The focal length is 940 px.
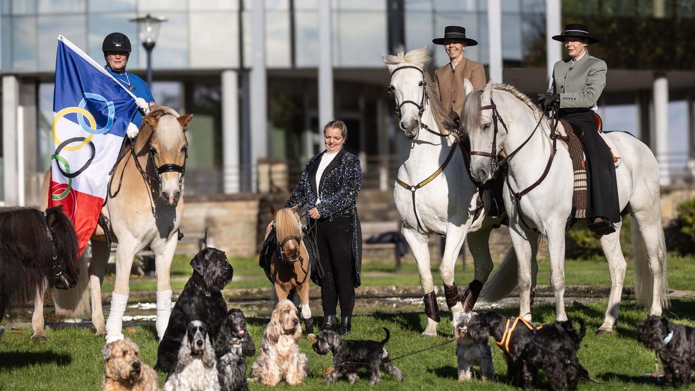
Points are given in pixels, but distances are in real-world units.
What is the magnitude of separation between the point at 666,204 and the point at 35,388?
79.7ft

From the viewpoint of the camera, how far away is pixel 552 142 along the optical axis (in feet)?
31.9

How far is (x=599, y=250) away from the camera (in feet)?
80.8

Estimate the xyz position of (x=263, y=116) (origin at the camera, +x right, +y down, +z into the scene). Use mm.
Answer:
(-2788, -2624, 31469)

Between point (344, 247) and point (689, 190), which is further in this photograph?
point (689, 190)

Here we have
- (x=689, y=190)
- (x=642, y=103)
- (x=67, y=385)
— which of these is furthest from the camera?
(x=642, y=103)

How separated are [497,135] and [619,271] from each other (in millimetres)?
2453

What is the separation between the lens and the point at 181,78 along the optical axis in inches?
1344

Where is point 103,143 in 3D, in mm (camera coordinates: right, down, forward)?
(-2664, -570, 10336)

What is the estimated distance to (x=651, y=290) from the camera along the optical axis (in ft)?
35.7

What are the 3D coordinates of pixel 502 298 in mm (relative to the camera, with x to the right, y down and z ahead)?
(1853, 1233, 11297)

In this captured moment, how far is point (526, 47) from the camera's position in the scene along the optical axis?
104 ft

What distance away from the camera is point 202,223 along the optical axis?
29.2 m

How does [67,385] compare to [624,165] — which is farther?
[624,165]

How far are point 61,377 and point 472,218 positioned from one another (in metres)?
4.55

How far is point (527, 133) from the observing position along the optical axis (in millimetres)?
9555

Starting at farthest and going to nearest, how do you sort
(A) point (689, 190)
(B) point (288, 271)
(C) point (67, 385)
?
(A) point (689, 190) → (B) point (288, 271) → (C) point (67, 385)

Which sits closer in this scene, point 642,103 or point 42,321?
point 42,321

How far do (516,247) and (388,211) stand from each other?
19771mm

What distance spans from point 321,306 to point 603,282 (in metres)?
4.57

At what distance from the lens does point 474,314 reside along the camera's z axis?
7.49 m

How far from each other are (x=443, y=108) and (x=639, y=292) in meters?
3.16

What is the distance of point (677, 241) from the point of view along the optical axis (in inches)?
981
